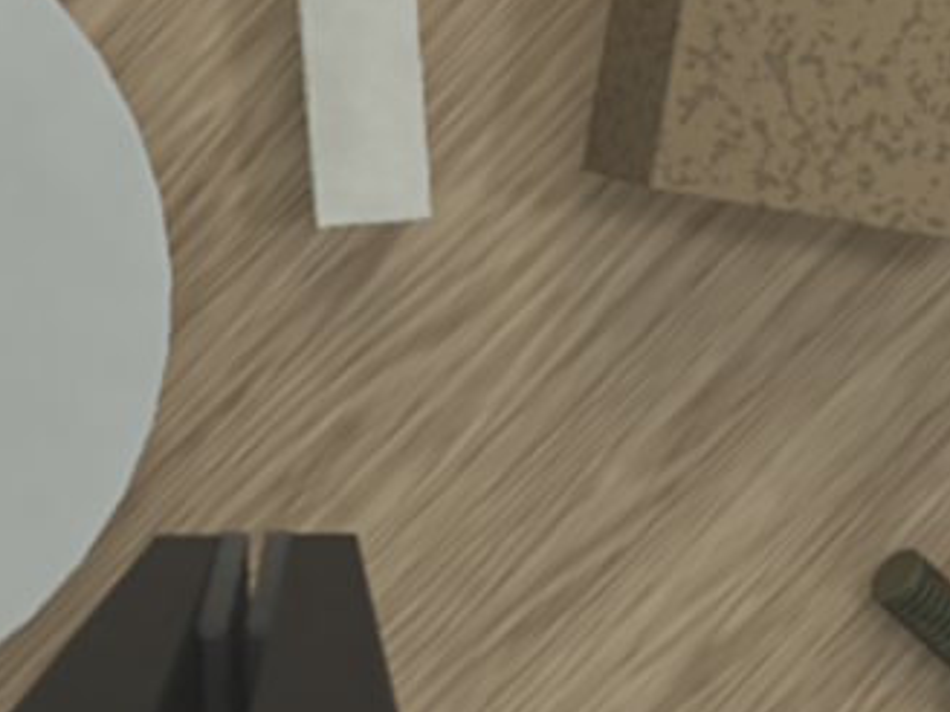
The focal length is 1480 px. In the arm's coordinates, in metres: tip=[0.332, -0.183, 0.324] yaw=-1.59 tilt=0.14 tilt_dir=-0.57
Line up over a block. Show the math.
Block: at (363, 76)
Spot straight below the gripper: (277, 213)
Gap right in the image ≈ 0.023 m
Gap up in the image ≈ 0.039 m
Image right, in the arm's axes = (cos(yaw), sin(yaw)) = (cos(-1.59), sin(-1.59)) = (-0.019, -1.000)
Image up, in the arm's axes = (-sin(yaw), cos(yaw)) = (1.000, -0.019)
Move = gap right × image right + gap up × image up = 0.023 × (-0.019, -1.000) + 0.039 × (1.000, -0.019) = (0.039, -0.024) m
New position = tip + move = (0.332, -0.183) + (0.039, -0.024) = (0.371, -0.207) m
Distance to move = √(0.039² + (-0.024)²) = 0.046 m
Lined up before the move (within 0.02 m)? 0.046 ≥ 0.02, so no
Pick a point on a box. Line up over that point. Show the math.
Box: at (887, 7)
Spot straight below the gripper: (277, 213)
Gap right in the image ≈ 0.150 m
Gap up in the image ≈ 0.055 m
Image right, in the arm's axes = (cos(yaw), sin(yaw)) = (cos(-1.59), sin(-1.59)) = (-0.019, -1.000)
Image up, in the arm's axes = (-sin(yaw), cos(yaw)) = (1.000, -0.019)
Move = gap right × image right + gap up × image up = 0.150 × (-0.019, -1.000) + 0.055 × (1.000, -0.019) = (0.052, -0.151) m
New position = tip + move = (0.332, -0.183) + (0.052, -0.151) = (0.384, -0.334) m
Distance to move = √(0.052² + (-0.151)²) = 0.160 m
Lined up before the move (within 0.02 m)? 0.160 ≥ 0.02, so no
